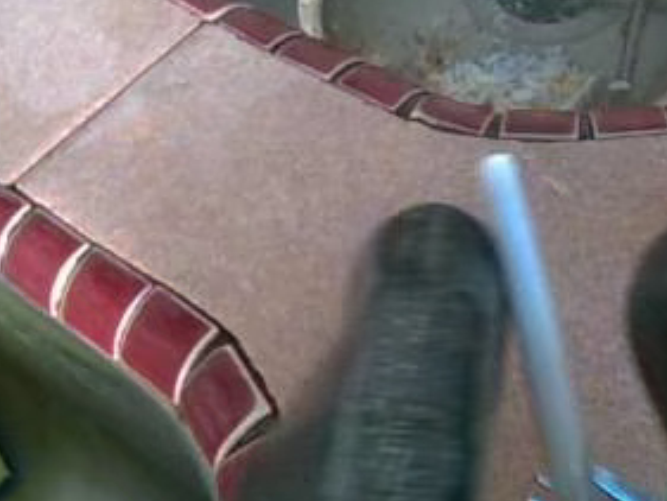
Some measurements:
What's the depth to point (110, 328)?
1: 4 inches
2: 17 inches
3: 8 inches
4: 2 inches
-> 3
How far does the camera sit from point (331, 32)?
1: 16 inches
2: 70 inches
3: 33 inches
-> 1
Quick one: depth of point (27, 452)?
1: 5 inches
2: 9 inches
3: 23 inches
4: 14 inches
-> 4
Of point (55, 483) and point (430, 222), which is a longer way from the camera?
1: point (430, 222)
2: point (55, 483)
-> 2
